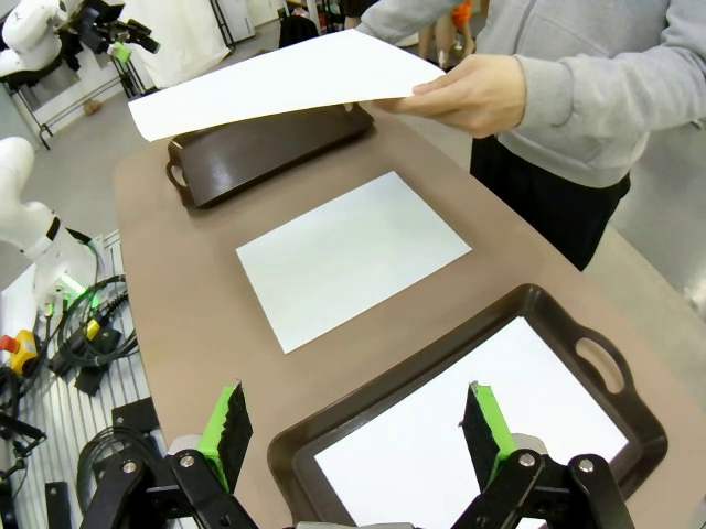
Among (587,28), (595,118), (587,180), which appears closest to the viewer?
(595,118)

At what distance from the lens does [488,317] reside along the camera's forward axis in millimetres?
462

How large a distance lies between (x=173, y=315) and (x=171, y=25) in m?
3.486

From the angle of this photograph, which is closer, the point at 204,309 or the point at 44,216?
the point at 204,309

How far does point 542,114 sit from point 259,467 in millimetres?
490

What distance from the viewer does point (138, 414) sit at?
61.2 centimetres

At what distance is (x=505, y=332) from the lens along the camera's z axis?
46.4 cm

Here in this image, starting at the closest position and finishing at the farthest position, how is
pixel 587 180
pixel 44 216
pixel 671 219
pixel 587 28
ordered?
pixel 587 28, pixel 587 180, pixel 44 216, pixel 671 219

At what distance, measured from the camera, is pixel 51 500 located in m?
0.509

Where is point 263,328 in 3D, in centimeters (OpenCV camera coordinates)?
(-12.4, 7.1, 52.5)

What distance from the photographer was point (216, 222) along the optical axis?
0.659m

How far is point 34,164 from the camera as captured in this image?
9.587ft

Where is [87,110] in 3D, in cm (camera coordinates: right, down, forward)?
(-274.1, -169.9, 317.9)

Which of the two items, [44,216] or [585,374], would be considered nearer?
[585,374]

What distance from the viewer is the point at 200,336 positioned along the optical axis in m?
0.532

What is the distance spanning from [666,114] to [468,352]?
377 millimetres

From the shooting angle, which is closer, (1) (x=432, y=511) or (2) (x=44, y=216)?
(1) (x=432, y=511)

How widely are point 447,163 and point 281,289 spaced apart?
0.356 meters

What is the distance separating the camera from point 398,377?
1.451 ft

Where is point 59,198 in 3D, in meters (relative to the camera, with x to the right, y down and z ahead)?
(-2.259, -0.590, 2.405)

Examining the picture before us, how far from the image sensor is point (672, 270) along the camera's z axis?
1.405 m

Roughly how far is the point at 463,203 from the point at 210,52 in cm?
362.9

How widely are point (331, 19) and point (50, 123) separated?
3.072m
